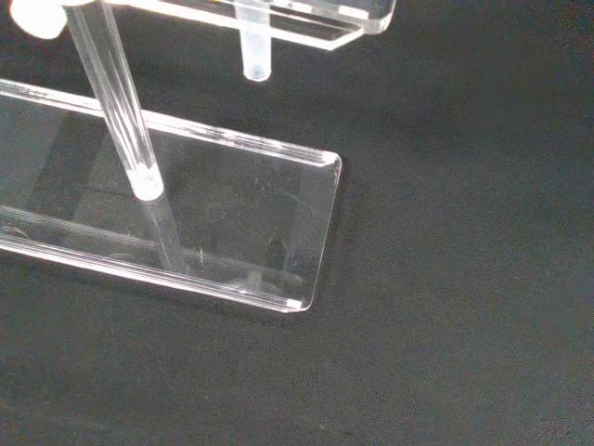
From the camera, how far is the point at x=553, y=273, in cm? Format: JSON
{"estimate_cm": 30.6}
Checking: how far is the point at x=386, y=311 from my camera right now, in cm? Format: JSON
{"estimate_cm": 28.9}
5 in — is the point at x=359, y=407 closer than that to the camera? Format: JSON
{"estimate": false}
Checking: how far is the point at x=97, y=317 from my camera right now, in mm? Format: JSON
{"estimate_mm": 276}
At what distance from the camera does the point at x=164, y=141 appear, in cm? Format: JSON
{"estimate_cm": 32.1}
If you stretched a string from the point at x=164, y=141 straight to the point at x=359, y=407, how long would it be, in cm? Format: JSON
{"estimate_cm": 17.7}
